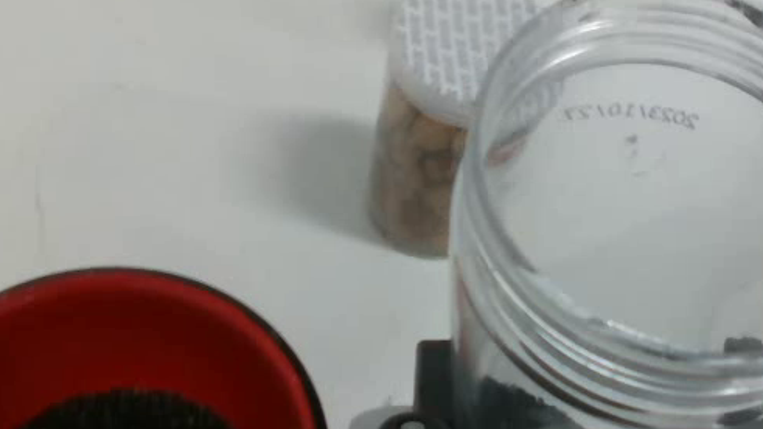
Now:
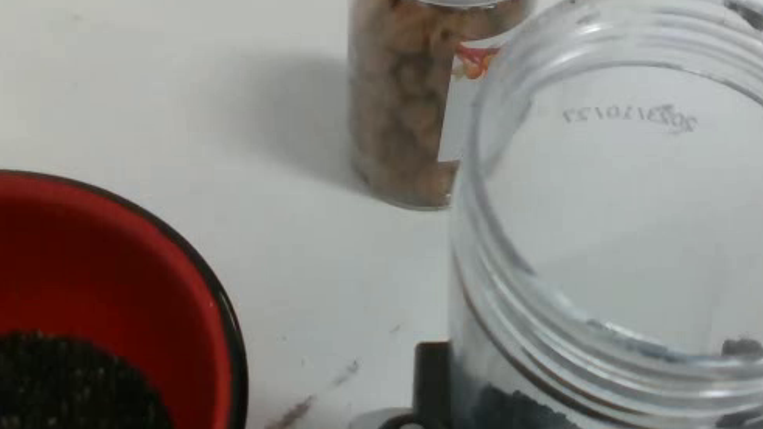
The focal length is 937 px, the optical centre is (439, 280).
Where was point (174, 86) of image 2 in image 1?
[213, 153]
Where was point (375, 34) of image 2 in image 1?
[404, 136]
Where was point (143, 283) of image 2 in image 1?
[230, 354]
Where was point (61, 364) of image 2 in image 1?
[159, 417]
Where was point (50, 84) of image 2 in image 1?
[104, 157]
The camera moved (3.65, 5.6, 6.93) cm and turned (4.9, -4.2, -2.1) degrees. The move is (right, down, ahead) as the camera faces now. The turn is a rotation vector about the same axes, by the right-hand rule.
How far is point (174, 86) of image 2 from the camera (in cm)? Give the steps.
Same point in image 1: (213, 153)
Lens distortion: small
With the camera's turn undone = (213, 153) rotated by (-4.9, 4.2, 2.1) degrees = (289, 228)
Disparity in y = 228 − 86 = 142 px
Pixels from centre = 228 − 280 = -52 px
Depth = (focal length × move down − pixels from centre × move ahead) ÷ disparity = (937 × 5.6 − (-52) × 6.93) ÷ 142 = (5247.2 − (-360.36)) ÷ 142 = 5607.56 ÷ 142 = 39.5 cm
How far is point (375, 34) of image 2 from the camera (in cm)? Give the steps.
Same point in image 1: (404, 136)
Lens distortion: small
With the camera's turn undone = (404, 136) rotated by (-4.9, 4.2, 2.1) degrees = (477, 217)
Disparity in y = 217 − 34 = 183 px
Pixels from centre = 217 − 280 = -63 px
Depth = (focal length × move down − pixels from centre × move ahead) ÷ disparity = (937 × 5.6 − (-63) × 6.93) ÷ 183 = (5247.2 − (-436.59)) ÷ 183 = 5683.79 ÷ 183 = 31.1 cm
